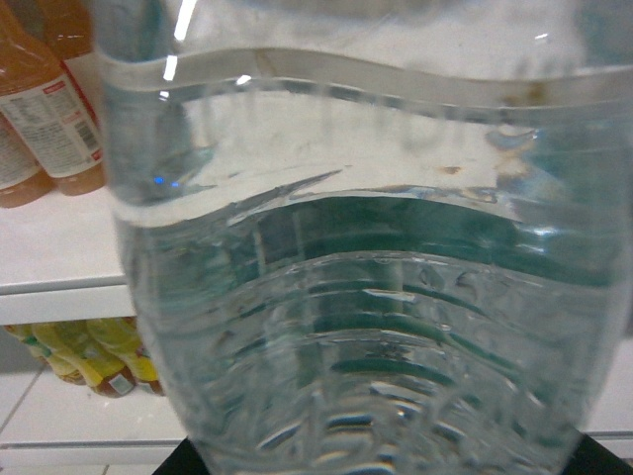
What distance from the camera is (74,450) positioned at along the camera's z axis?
518 mm

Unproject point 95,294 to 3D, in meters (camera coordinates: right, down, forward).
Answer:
(-0.175, 0.035, 0.301)

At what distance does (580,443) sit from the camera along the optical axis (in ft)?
0.205

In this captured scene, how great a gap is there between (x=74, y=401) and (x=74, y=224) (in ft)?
1.113

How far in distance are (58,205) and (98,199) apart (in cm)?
4.5

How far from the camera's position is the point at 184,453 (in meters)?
0.063

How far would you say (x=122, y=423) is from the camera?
0.526 metres

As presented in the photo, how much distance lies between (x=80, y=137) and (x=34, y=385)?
439mm

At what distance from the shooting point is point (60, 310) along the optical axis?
315 millimetres

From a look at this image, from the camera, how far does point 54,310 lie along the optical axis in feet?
1.034

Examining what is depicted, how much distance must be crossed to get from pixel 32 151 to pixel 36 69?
3.23 inches

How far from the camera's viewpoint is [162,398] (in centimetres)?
54.7

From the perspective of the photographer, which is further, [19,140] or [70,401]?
[70,401]

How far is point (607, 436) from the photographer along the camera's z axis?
42.6 centimetres

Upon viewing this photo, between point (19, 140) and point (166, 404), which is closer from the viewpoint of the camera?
point (19, 140)

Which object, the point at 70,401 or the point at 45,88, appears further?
the point at 70,401

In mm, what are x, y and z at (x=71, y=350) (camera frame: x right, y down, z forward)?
(-307, 125, 480)
